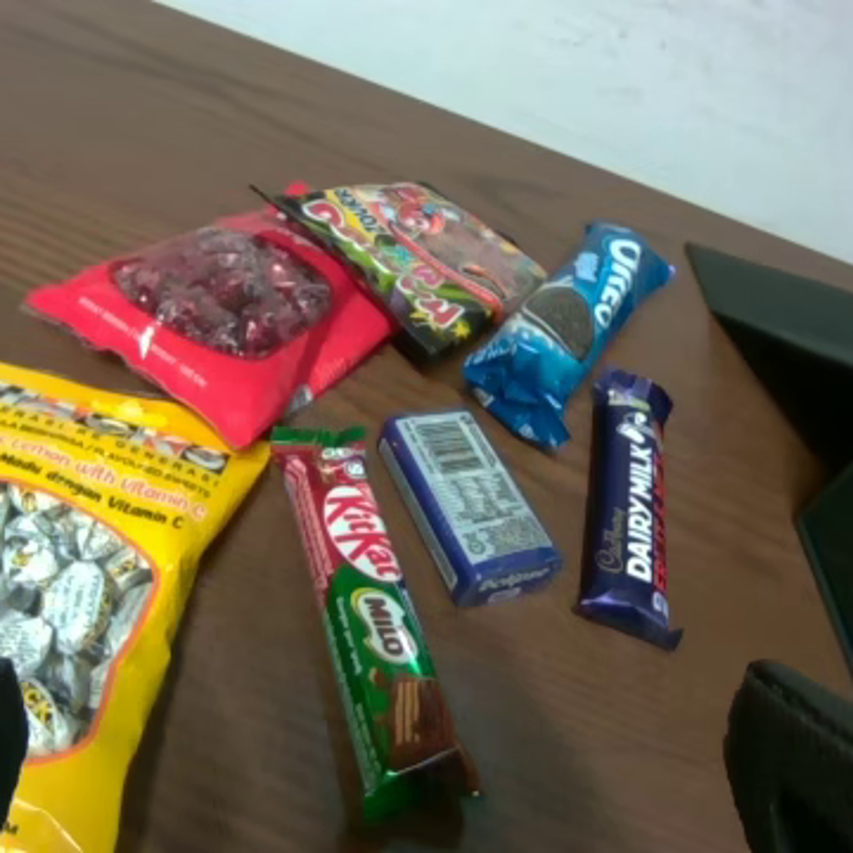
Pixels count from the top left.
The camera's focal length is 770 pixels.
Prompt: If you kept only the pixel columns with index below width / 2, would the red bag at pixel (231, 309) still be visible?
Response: yes

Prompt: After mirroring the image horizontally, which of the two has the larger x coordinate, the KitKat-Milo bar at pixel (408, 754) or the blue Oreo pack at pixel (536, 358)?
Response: the KitKat-Milo bar

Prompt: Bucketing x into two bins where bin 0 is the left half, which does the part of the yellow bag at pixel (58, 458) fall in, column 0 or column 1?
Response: column 0

